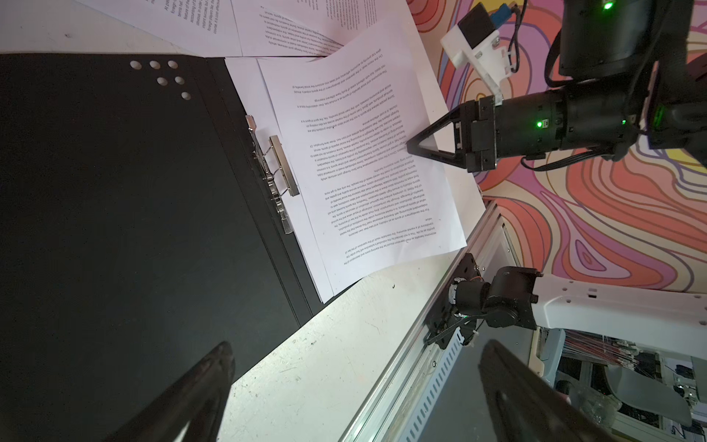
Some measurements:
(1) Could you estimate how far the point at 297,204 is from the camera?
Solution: The camera sees the point at 297,204 at a depth of 31.9 cm.
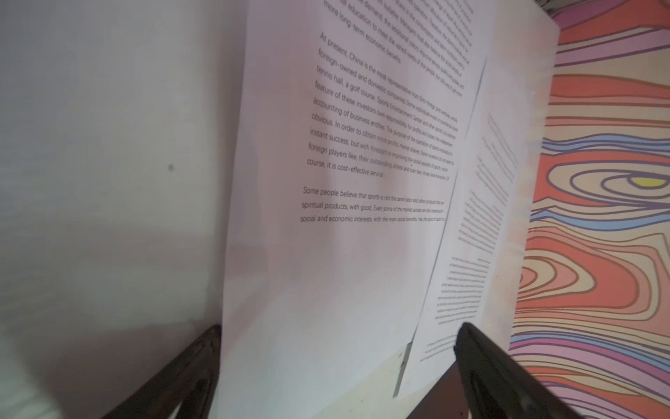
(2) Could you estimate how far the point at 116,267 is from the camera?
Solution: The camera sees the point at 116,267 at a depth of 7.2 cm.
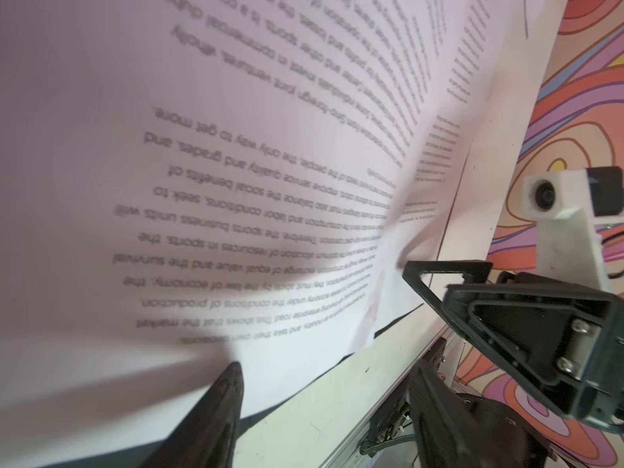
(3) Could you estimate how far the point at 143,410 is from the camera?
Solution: The camera sees the point at 143,410 at a depth of 11.0 cm.
